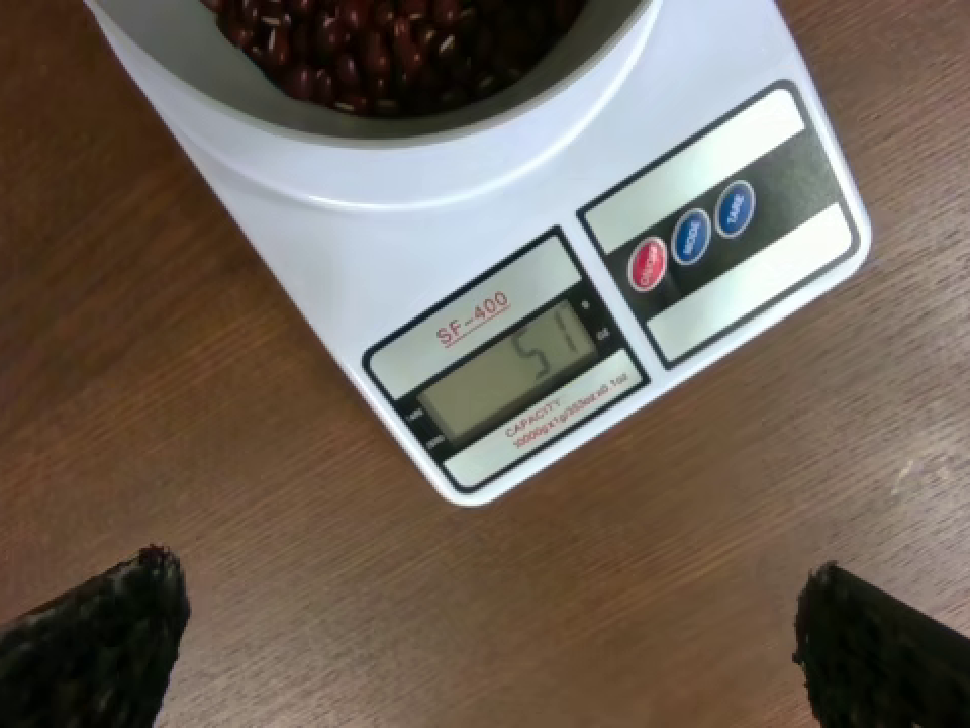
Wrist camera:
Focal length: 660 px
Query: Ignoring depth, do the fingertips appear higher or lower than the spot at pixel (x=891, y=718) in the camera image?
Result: Higher
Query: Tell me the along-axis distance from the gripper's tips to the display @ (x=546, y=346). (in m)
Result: 0.106 m
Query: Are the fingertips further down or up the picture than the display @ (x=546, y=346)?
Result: Down
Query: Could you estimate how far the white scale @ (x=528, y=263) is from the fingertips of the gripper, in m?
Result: 0.110 m
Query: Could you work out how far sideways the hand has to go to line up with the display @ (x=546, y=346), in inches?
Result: Right 0.5 in
